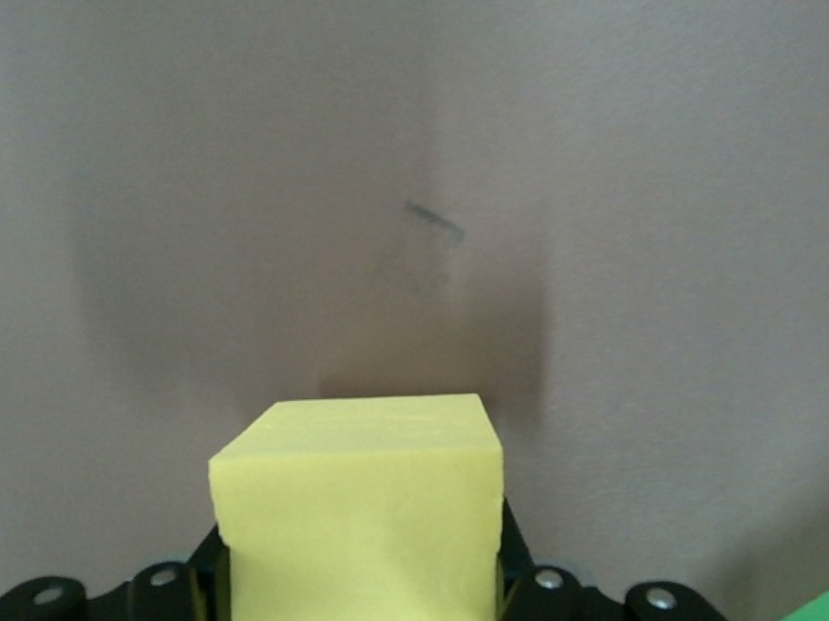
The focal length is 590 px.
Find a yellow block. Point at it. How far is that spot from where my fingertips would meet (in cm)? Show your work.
Where the fingertips would meet: at (371, 543), depth ≈ 16.4 cm
Yellow block: at (359, 507), depth ≈ 12.1 cm
Forward = object depth − fingertip depth = 12.1 − 16.4 = -4.3 cm
Right of the fingertips ≈ 0.0 cm
Down from the fingertips ≈ -2.4 cm
Straight-line distance = √(forward² + right² + down²) = √((-4.3)² + 0.0² + (-2.4)²) = 4.9 cm
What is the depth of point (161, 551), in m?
0.20
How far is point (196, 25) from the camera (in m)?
0.18
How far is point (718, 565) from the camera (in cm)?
18.2
